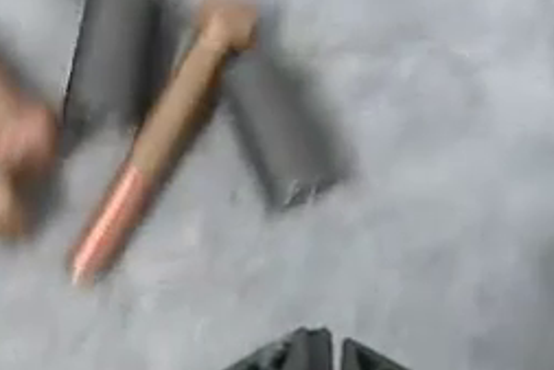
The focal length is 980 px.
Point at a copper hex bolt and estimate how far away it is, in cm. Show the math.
Position in the image: (226, 22)
Opposite edges: (93, 279), (237, 1)
Size in pixels = √((237 - 93)² + (279 - 1)²) = 313 px
Physical size ≈ 7.3 cm
Depth = focal length × physical size / size in pixels = 980 × 7.3 / 313 = 22.9 cm
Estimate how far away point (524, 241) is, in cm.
23.5
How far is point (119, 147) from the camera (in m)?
0.235
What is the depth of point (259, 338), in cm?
22.6
